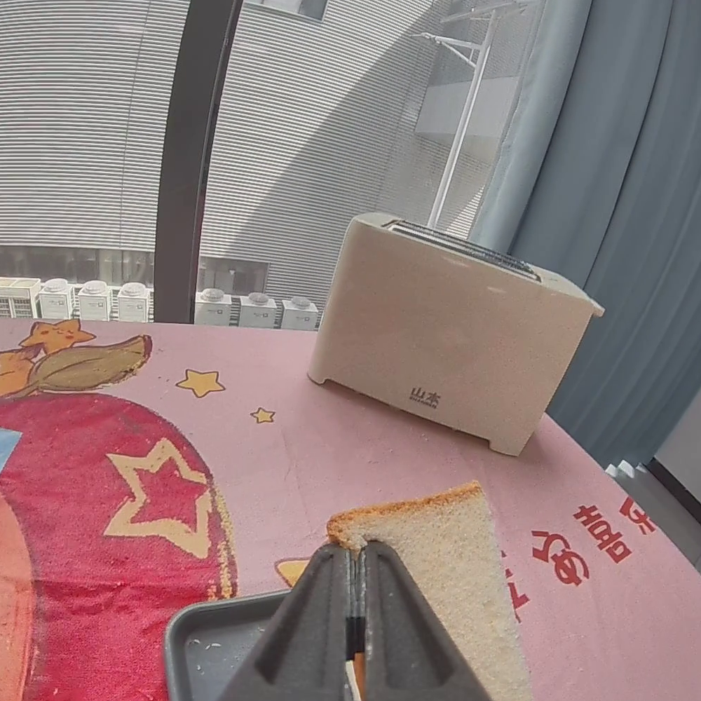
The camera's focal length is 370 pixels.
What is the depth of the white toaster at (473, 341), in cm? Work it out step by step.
Real size: about 21.3 cm
Opposite edges: (332, 287), (563, 376)
Apparent size = sqrt((563 - 332)^2 + (376 - 287)^2) = 248 px
Distance = focal length * real size / apparent size = 370 * 21.3 / 248 = 31.8 cm
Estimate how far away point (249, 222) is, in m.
0.661
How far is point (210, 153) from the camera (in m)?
0.564
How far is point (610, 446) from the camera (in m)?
1.401
